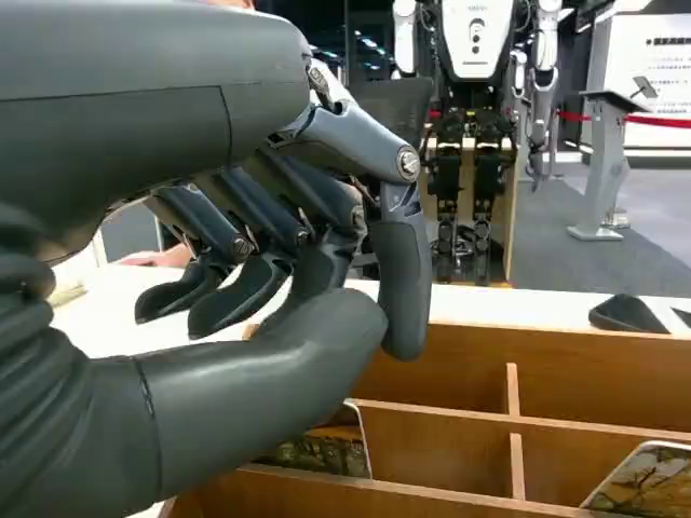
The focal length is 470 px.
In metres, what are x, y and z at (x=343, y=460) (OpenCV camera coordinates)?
(0.000, 0.056, 0.129)

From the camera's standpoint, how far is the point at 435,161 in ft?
6.92

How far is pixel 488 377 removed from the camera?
159mm

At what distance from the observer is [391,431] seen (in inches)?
5.61

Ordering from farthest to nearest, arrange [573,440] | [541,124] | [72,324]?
[541,124]
[72,324]
[573,440]

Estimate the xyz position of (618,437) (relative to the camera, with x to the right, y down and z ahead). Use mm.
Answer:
(76, 50, 125)

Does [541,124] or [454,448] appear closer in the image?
[454,448]

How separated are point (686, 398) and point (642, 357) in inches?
0.78

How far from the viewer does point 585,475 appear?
0.428 ft

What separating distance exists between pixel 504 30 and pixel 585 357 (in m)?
1.88

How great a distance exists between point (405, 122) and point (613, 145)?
254.6 centimetres

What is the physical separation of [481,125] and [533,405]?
1.97m

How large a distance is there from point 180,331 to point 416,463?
0.38m

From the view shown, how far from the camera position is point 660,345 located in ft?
0.46

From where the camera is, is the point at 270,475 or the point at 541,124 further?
the point at 541,124

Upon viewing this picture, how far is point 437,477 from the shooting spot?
0.472ft

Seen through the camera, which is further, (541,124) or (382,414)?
(541,124)

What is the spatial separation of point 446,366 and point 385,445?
0.04 m

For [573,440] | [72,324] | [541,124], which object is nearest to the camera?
[573,440]

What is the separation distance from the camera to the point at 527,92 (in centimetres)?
189.6

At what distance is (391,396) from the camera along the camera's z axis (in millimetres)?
174

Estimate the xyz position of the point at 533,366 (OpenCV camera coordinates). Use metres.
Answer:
(0.063, 0.036, 0.154)

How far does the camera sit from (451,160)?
2.08 m
